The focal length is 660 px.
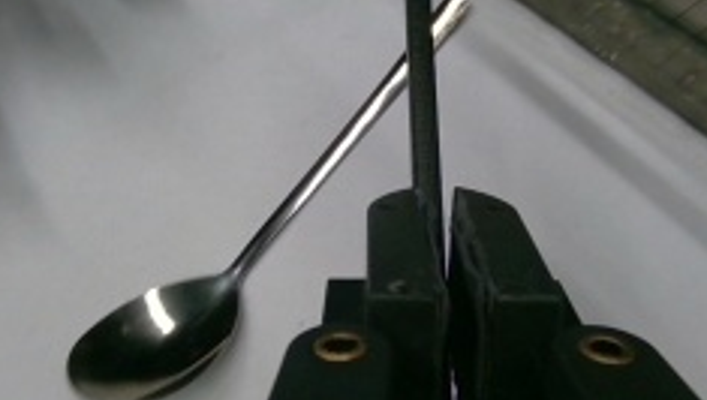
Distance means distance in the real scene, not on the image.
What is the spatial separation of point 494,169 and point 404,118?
3.7 centimetres

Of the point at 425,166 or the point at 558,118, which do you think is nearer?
the point at 425,166

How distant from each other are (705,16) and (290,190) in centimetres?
13.4

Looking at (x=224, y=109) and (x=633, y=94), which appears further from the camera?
(x=224, y=109)

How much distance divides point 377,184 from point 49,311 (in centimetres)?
11.0

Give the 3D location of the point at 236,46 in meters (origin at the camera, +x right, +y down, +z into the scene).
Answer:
(-0.045, -0.060, 0.254)

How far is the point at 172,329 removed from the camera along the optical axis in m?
0.184

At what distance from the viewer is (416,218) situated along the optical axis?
0.300ft

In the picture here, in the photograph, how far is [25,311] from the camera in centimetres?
20.7

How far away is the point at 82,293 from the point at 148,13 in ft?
0.412

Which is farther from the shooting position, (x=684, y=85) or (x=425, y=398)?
(x=684, y=85)

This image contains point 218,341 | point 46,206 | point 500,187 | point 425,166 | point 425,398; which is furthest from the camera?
point 46,206

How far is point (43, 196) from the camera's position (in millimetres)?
230

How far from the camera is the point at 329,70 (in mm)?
240

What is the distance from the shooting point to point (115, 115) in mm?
245

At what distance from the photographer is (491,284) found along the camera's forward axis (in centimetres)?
7.5

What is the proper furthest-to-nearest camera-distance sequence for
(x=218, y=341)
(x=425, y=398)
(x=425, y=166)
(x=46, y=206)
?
1. (x=46, y=206)
2. (x=218, y=341)
3. (x=425, y=166)
4. (x=425, y=398)

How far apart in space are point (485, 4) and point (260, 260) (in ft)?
0.422

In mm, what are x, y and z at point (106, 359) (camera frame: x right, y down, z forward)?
(-65, 42, 175)

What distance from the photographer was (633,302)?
0.177 meters

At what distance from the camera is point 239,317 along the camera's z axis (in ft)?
0.636

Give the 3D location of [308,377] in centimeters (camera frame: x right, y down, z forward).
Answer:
(-0.4, 1.7, 6.5)
